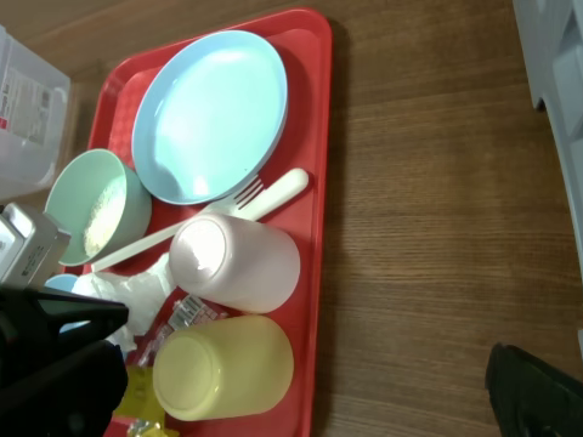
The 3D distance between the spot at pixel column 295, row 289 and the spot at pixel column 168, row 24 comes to 37.4 centimetres.
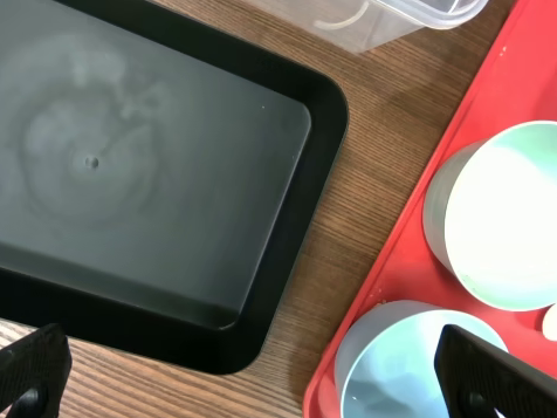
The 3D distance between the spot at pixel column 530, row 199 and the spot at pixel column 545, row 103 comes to 7.0 centimetres.
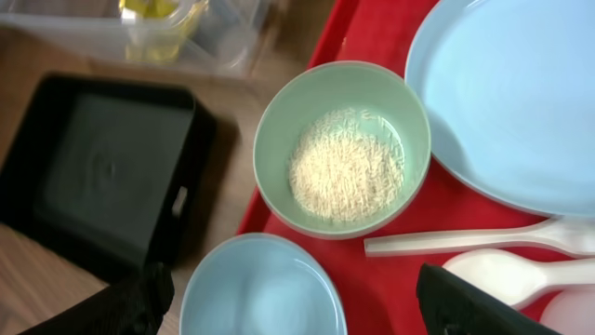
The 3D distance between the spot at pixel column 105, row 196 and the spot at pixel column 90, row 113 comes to 12.2 centimetres.
